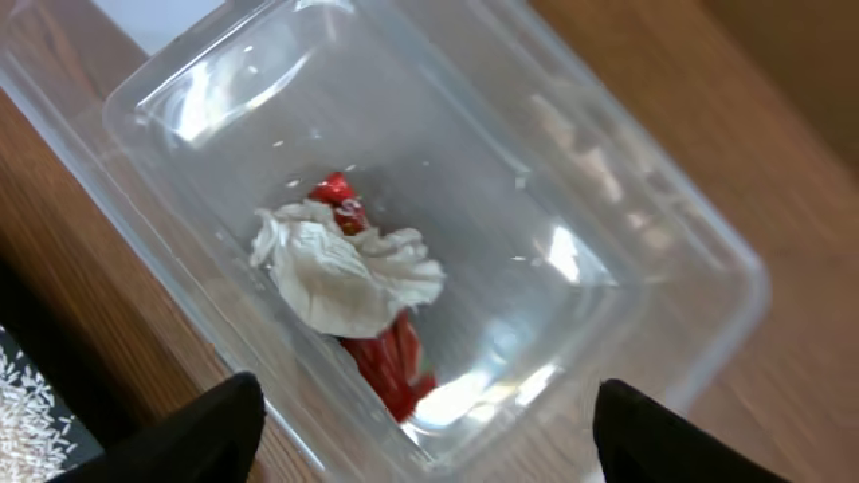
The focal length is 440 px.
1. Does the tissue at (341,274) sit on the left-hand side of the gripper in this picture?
yes
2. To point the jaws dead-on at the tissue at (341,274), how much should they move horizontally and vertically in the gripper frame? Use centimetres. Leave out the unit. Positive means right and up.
-4.4, -3.8
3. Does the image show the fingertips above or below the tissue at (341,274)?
below
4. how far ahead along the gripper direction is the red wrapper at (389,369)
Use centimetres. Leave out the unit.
10.9
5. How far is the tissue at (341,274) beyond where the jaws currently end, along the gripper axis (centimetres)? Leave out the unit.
11.8
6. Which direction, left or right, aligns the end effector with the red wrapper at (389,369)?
left
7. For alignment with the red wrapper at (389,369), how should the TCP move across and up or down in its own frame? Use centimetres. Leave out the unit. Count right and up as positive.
-2.2, -9.1
